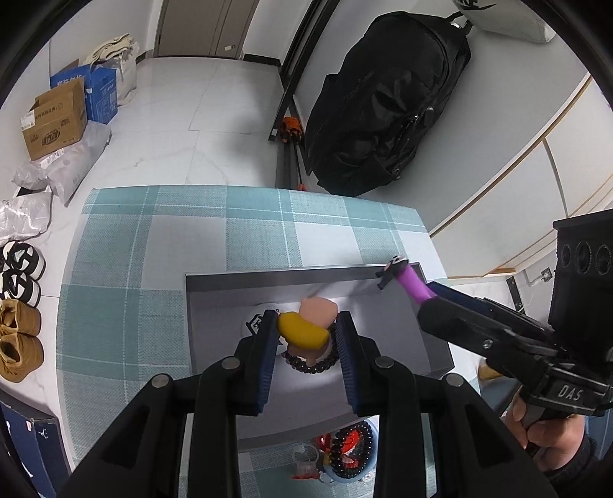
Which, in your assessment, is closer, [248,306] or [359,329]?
[248,306]

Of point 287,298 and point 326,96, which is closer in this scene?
point 287,298

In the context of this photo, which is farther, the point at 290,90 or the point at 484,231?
the point at 290,90

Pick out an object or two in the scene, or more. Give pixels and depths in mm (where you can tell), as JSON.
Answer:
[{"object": "grey tray", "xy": [430, 340]}, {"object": "black backpack", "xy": [383, 111], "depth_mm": 321}, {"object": "cardboard box", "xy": [56, 121]}, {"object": "dark beaded bracelet", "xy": [317, 368]}, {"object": "woven tablecloth", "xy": [134, 268], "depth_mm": 157}]

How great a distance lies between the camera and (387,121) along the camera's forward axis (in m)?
0.333

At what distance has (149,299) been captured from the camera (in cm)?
15.3

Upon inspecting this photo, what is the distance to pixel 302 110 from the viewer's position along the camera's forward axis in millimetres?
1006

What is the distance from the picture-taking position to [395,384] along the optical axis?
0.211ft

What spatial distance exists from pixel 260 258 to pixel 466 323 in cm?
17.0

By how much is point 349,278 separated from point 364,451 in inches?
5.74

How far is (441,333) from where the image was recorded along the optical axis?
3.81 inches

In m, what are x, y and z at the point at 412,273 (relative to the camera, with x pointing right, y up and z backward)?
(0.057, -0.007, -0.117)

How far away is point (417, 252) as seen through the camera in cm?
29.2

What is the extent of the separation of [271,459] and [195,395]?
11.7 centimetres

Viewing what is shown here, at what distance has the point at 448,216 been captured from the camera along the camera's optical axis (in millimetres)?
368

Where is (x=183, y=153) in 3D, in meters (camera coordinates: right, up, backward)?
(-0.482, 0.426, -0.774)

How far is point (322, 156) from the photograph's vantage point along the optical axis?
0.467 m

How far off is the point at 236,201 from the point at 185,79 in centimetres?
159.2
